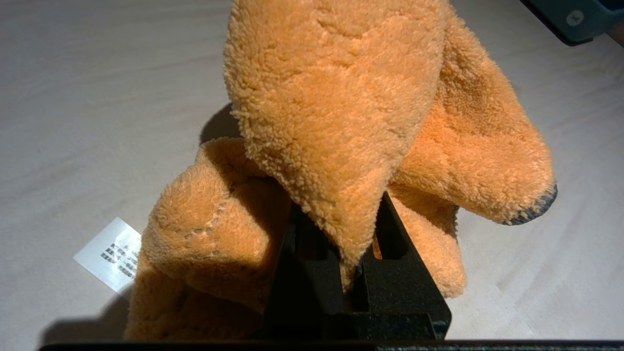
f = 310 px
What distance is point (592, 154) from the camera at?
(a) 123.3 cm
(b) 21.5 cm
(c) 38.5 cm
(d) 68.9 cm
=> b
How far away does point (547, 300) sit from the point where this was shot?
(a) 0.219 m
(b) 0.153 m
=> b
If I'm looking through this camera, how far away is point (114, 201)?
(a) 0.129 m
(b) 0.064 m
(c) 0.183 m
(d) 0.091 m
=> a
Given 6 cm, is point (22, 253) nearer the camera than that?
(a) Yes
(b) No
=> b
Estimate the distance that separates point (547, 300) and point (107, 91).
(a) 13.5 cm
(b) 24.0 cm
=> b
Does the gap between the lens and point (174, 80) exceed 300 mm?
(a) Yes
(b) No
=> b
